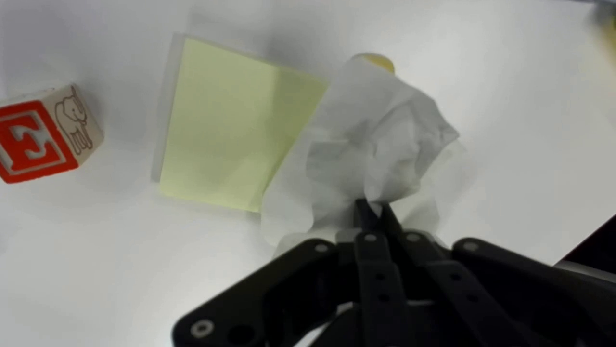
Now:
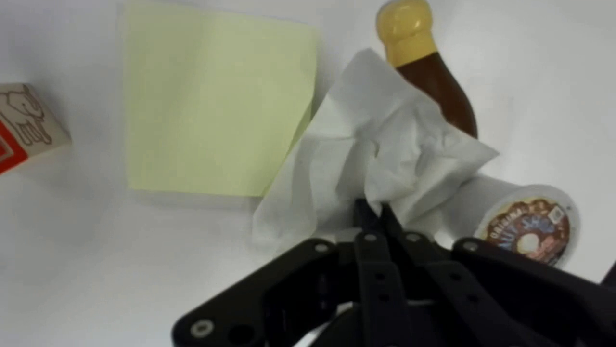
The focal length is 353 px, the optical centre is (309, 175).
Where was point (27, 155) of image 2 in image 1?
[77, 164]
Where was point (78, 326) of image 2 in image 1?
[71, 285]
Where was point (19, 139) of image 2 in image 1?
[72, 149]
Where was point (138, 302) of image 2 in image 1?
[130, 275]
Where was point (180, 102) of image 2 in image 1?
[212, 132]
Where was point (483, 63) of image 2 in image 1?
[459, 148]
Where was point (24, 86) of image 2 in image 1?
[72, 88]
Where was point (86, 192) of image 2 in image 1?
[106, 182]
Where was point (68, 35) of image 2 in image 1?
[123, 52]
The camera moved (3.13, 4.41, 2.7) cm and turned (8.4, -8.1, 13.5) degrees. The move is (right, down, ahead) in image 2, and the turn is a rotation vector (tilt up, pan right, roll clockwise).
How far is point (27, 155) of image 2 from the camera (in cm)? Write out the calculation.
Same point in image 1: (77, 164)
Lens distortion: small
With the camera's turn undone = (77, 164) rotated by (-8.4, 8.1, -13.5) degrees = (149, 260)
Parallax in x = 149 - 27 = 122 px
Pixels from centre = 149 - 309 = -160 px
Depth = (focal length × move right - pixels from centre × move ahead) / parallax = (353 × 3.13 - (-160) × 2.7) / 122 = (1104.89 - (-432)) / 122 = 1536.89 / 122 = 12.6 cm
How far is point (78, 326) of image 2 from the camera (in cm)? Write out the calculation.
Same point in image 1: (71, 285)
Lens distortion: small
With the camera's turn undone = (71, 285) rotated by (-8.4, 8.1, -13.5) degrees = (161, 381)
Parallax in x = 161 - 78 = 83 px
Pixels from centre = 161 - 309 = -148 px
Depth = (focal length × move right - pixels from centre × move ahead) / parallax = (353 × 3.13 - (-148) × 2.7) / 83 = (1104.89 - (-399.6)) / 83 = 1504.49 / 83 = 18.1 cm
